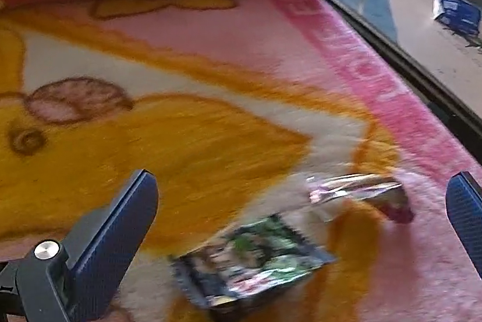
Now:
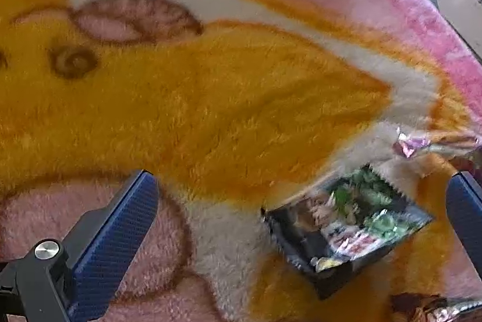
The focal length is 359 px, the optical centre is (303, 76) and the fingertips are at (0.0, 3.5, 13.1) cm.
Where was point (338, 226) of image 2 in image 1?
[237, 269]
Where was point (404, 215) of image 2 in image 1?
[306, 258]
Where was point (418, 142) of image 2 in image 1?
[326, 189]
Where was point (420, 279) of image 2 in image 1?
[332, 314]
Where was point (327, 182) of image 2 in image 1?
[228, 232]
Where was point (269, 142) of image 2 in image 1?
[185, 199]
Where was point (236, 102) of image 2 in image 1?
[158, 166]
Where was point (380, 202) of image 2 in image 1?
[283, 246]
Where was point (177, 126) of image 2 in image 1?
[107, 190]
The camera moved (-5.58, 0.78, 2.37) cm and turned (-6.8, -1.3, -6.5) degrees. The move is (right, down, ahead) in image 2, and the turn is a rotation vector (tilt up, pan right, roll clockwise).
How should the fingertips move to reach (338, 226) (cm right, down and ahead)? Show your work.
Same point in image 1: (237, 269)
Lens distortion: too large to triangulate
Depth by eye ≈ 15.2 cm
Right of the camera ≈ 1.6 cm
Down from the camera ≈ 6.8 cm
Offset = (right, down, depth) - fingertips = (1.6, 6.8, 15.2) - (0.0, 3.5, 13.1) = (1.6, 3.3, 2.1) cm
Between the fingers? no
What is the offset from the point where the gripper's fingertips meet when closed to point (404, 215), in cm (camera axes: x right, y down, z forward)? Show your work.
Same point in image 1: (306, 258)
Lens distortion: too large to triangulate
Depth by eye ≈ 16.8 cm
Right of the camera ≈ 5.1 cm
Down from the camera ≈ 7.1 cm
Offset = (right, down, depth) - fingertips = (5.1, 7.1, 16.8) - (0.0, 3.5, 13.1) = (5.1, 3.6, 3.7) cm
Between the fingers? no
